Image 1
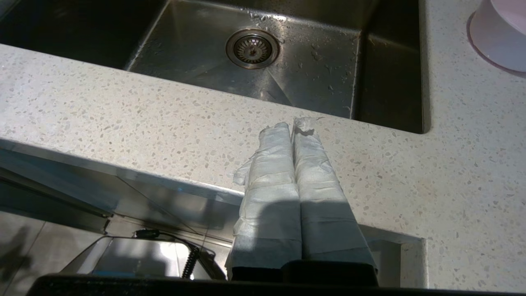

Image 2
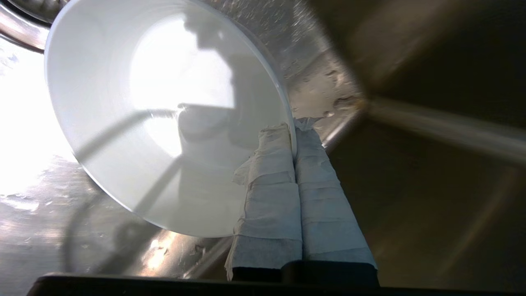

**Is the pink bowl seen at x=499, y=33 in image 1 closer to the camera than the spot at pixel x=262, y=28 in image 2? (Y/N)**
N

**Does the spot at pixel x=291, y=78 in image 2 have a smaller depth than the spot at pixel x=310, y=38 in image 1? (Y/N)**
Y

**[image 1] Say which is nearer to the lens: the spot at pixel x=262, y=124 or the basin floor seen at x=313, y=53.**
the spot at pixel x=262, y=124

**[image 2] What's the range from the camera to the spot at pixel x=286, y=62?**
roughly 24.3 centimeters

